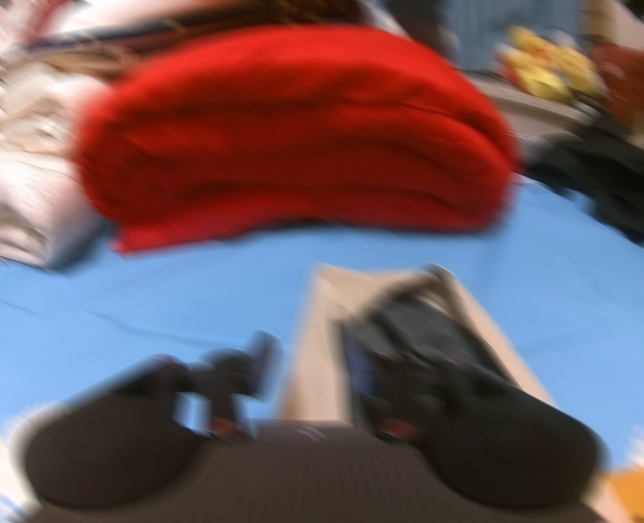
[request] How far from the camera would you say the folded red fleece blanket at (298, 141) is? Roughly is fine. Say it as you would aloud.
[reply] Twenty-seven centimetres.
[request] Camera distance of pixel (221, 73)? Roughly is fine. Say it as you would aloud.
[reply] Twenty-one centimetres.
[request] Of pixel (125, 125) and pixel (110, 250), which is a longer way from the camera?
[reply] Pixel (110, 250).
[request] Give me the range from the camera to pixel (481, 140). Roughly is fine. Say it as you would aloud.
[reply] Twenty-five centimetres.
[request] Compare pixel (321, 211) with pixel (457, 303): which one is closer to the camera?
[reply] Pixel (457, 303).
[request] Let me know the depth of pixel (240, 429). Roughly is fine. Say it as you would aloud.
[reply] Six centimetres.
